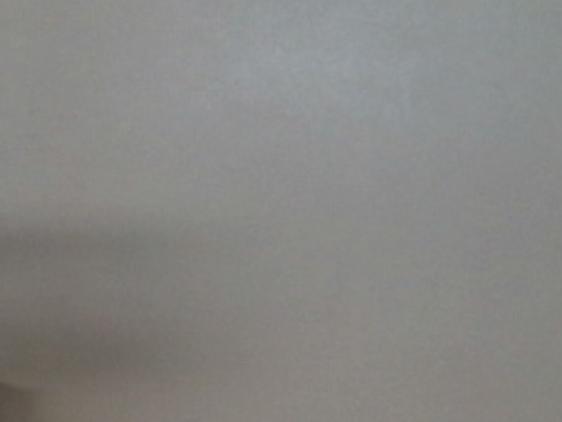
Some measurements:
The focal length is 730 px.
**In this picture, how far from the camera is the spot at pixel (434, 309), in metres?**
0.636 m.

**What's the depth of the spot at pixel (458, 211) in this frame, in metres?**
0.628 m.

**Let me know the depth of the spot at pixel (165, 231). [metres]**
0.601 m.

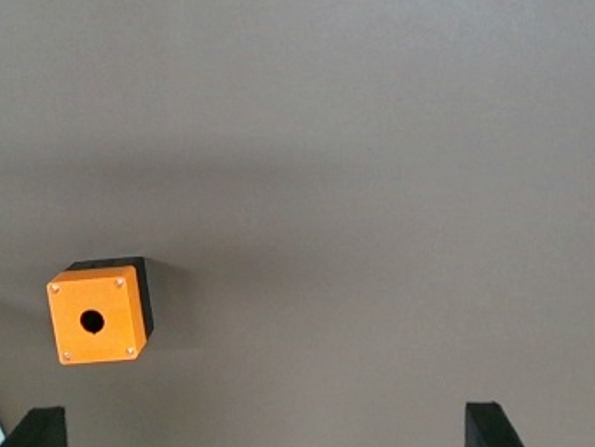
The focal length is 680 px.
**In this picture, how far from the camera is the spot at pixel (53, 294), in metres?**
0.607 m.

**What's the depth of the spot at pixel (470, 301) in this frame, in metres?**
0.656 m.

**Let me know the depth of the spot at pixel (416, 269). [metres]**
0.651 m.

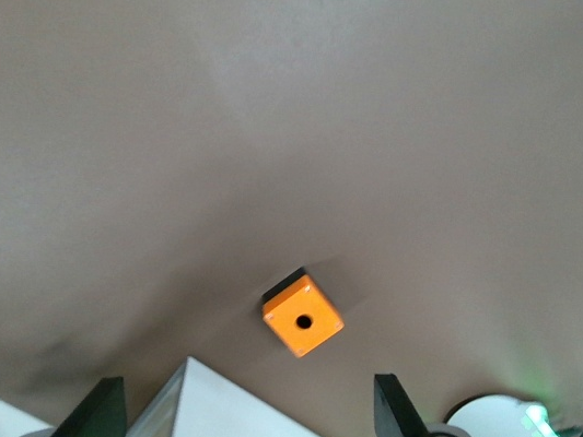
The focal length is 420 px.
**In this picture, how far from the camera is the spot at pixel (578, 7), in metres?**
0.523 m.

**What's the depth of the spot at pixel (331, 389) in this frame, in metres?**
0.640 m.

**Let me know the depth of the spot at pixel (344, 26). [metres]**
0.504 m.

